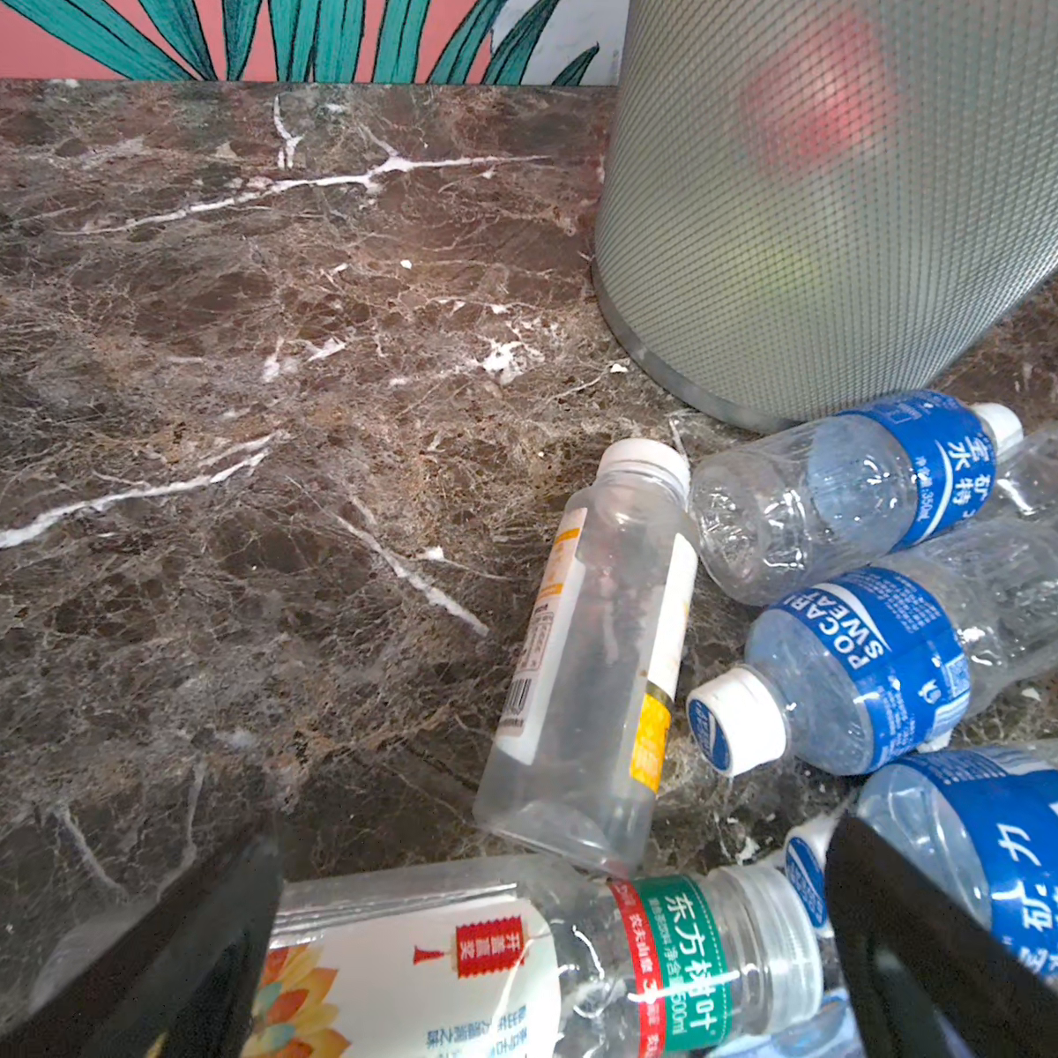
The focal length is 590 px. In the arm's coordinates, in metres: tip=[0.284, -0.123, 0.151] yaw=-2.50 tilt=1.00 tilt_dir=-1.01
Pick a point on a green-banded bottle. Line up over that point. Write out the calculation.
Green-banded bottle: pixel (672, 954)
Going straight down, the gripper lands at: (504, 867)
Gap right in the picture ≈ 0.049 m
Gap up in the picture ≈ -0.020 m
Picture right, in the arm's axes = (cos(yaw), sin(yaw)) = (cos(-2.50), sin(-2.50)) = (-0.801, -0.598)
Picture up, in the arm's axes = (-sin(yaw), cos(yaw)) = (0.598, -0.801)
Move = gap right · picture right + gap up · picture up = 0.049 · (-0.801, -0.598) + (-0.020) · (0.598, -0.801) = (-0.051, -0.013) m
Target = tip + move = (0.284, -0.123) + (-0.051, -0.013) = (0.233, -0.136) m
Length of the move = √((-0.051)² + (-0.013)²) = 0.053 m
Lined up before the move (within 0.02 m)? 0.053 ≥ 0.02, so no
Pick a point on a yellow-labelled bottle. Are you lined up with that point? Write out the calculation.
Yellow-labelled bottle: pixel (588, 659)
Going straight down, the gripper lands at: (504, 867)
Gap right in the picture ≈ 0.026 m
Gap up in the picture ≈ 0.057 m
Picture right, in the arm's axes = (cos(yaw), sin(yaw)) = (cos(-2.50), sin(-2.50)) = (-0.801, -0.598)
Picture up, in the arm's axes = (-sin(yaw), cos(yaw)) = (0.598, -0.801)
Move = gap right · picture right + gap up · picture up = 0.026 · (-0.801, -0.598) + 0.057 · (0.598, -0.801) = (0.013, -0.061) m
Target = tip + move = (0.284, -0.123) + (0.013, -0.061) = (0.297, -0.184) m
Length of the move = √(0.013² + (-0.061)²) = 0.062 m
Lined up (within 0.02 m)? 0.062 ≥ 0.02, so no
